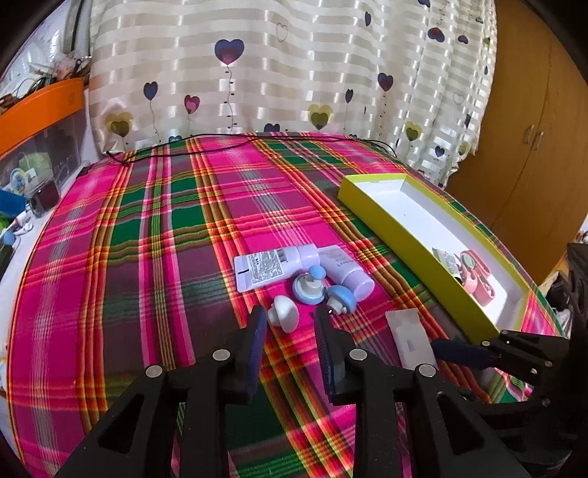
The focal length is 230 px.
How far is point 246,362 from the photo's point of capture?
74 mm

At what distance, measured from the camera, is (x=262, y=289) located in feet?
0.585

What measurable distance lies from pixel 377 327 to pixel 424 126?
2.753 ft

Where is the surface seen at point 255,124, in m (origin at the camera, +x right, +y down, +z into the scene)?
(-0.091, -0.314, 0.486)

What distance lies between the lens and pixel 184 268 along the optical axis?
7.16 inches

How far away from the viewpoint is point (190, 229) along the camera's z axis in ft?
0.707

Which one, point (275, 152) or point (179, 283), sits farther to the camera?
point (275, 152)

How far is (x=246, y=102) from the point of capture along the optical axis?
0.439 m

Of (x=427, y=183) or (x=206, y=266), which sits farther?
(x=427, y=183)

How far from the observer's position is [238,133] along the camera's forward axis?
1.599ft

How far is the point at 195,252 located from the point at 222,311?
2.69 inches

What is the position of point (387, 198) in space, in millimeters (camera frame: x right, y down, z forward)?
(145, -83, 319)

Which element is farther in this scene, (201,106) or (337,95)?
(337,95)

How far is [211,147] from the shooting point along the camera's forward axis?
38.8cm

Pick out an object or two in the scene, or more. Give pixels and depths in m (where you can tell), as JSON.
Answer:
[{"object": "yellow-rimmed white tray", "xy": [415, 254], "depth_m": 0.207}, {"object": "white sachet", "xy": [410, 336], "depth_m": 0.157}, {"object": "wooden wardrobe", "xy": [533, 129]}, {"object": "black cable", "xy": [221, 147]}, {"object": "white round knob", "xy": [283, 313], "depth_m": 0.142}]

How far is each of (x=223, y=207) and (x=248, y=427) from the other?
0.220 metres

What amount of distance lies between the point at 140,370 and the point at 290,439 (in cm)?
10.8

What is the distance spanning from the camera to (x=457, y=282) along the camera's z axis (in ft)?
0.546
